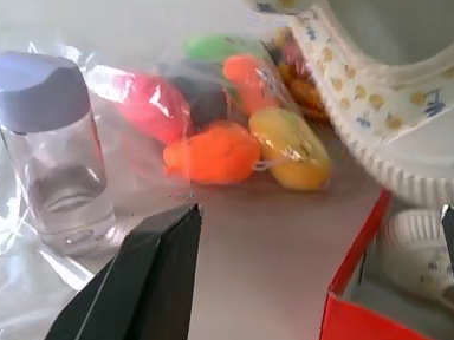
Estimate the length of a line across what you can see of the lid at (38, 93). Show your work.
Actual size ≈ 4.3 cm
Edges: (33, 53), (43, 129)
Size in the image = √((43 - 33)² + (129 - 53)²) = 77 px
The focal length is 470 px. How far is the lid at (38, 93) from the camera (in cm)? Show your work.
Distance = focal length × actual size / size in the image = 470 × 4.3 / 77 = 26.2 cm
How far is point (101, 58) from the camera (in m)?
0.36
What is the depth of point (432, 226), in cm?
28.0
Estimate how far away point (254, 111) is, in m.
0.41
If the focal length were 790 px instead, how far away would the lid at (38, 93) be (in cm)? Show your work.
Distance = focal length × actual size / size in the image = 790 × 4.3 / 77 = 44.1 cm
